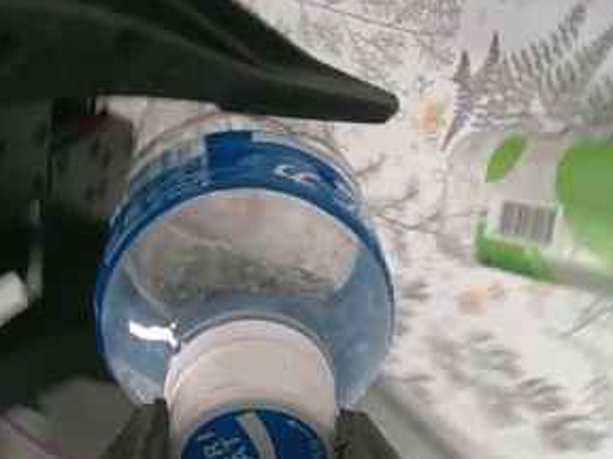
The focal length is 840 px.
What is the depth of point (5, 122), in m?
0.200
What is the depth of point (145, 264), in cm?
17.1
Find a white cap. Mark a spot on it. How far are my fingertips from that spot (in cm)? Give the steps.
Where the fingertips would meet: at (260, 423), depth ≈ 14.9 cm
White cap: at (250, 383), depth ≈ 13.6 cm
Ahead = object depth - fingertip depth = 13.6 - 14.9 = -1.3 cm
Right of the fingertips ≈ -0.2 cm
Down from the fingertips ≈ -0.8 cm
Straight-line distance = √(ahead² + right² + down²) = √((-1.3)² + (-0.2)² + (-0.8)²) = 1.5 cm
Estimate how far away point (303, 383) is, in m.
0.139
